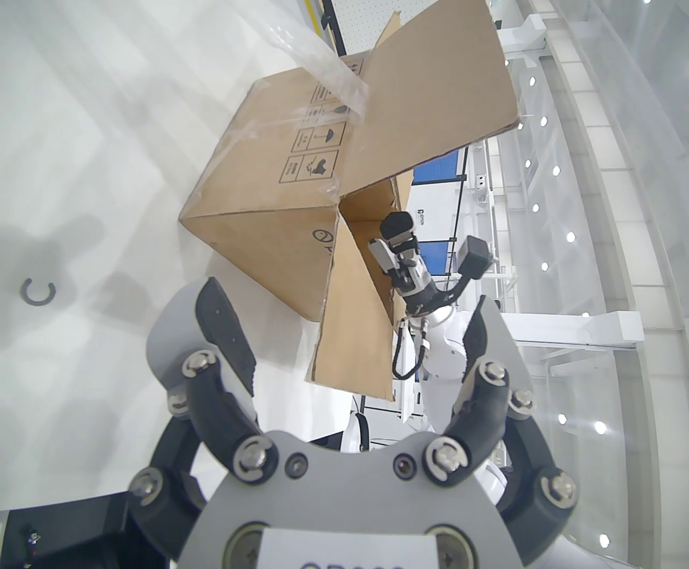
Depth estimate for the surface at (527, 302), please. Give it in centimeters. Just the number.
606.8
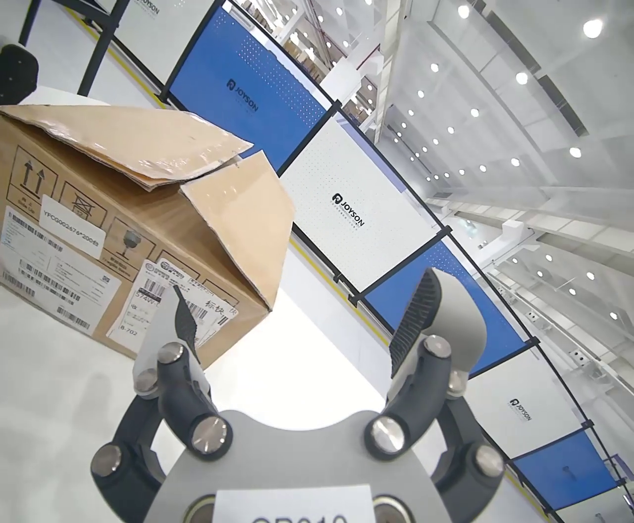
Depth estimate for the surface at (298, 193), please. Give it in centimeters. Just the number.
245.8
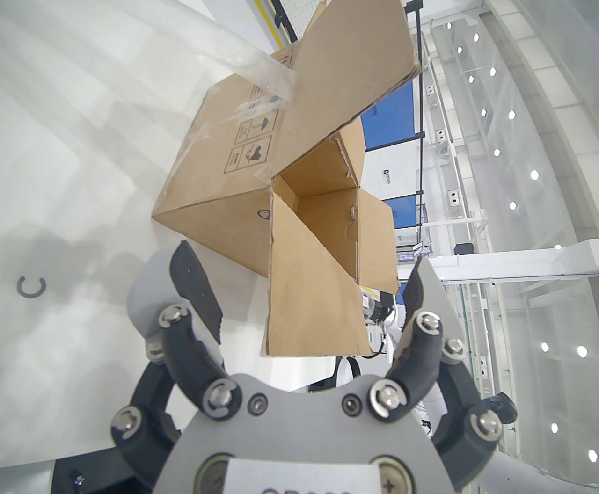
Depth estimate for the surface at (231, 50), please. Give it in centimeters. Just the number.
17.8
